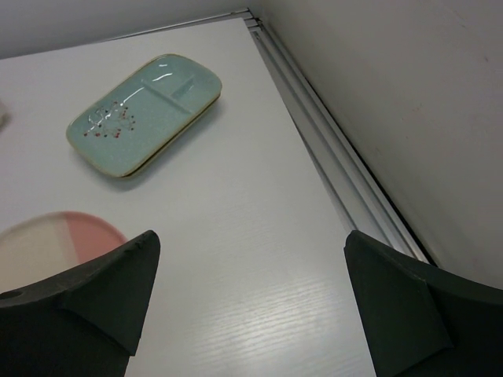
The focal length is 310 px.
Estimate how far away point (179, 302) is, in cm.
34.0
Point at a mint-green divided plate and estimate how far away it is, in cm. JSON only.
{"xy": [119, 133], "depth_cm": 43.6}
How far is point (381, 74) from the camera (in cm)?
40.1
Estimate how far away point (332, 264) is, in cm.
36.3
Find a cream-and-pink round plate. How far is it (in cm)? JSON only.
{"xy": [45, 245], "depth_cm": 36.0}
